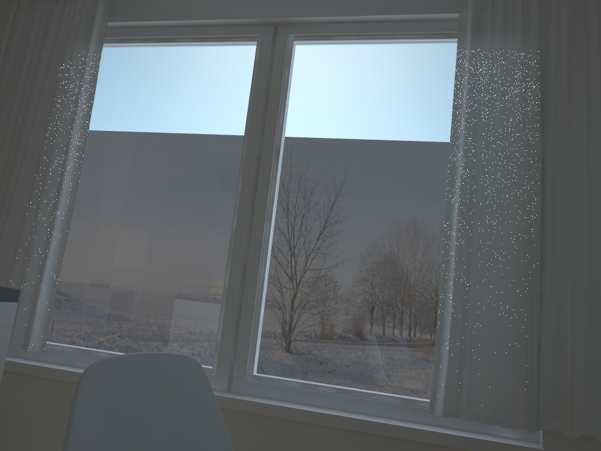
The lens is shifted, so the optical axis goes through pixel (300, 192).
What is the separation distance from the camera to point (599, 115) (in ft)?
7.33

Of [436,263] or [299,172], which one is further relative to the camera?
[299,172]

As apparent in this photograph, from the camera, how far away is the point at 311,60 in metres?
2.78

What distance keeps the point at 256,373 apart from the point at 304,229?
2.38ft

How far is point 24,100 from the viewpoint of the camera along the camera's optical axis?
2.95 meters

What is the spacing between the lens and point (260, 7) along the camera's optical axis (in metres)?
2.82

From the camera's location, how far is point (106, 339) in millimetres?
2701

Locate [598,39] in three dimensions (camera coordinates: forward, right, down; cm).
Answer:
(231, 133, -68)

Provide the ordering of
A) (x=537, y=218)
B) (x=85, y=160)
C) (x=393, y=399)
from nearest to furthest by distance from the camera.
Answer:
(x=537, y=218)
(x=393, y=399)
(x=85, y=160)

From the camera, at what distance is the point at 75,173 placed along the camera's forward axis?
2.82 m

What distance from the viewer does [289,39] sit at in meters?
2.82

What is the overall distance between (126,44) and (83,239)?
1170 mm

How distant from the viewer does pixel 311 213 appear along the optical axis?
2597mm

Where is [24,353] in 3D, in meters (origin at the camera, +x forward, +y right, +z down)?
(2.76, -1.47, 0.85)

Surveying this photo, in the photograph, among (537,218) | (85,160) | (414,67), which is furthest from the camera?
(85,160)

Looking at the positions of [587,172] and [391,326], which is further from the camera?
[391,326]

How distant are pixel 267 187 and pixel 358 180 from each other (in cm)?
46

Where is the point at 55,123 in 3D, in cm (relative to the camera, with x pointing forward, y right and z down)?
(286, -135, -38)

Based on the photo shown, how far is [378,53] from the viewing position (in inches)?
106

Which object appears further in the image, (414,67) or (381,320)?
(414,67)

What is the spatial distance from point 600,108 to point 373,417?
5.45 feet

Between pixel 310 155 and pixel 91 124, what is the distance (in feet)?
4.36

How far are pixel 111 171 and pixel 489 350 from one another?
84.0 inches
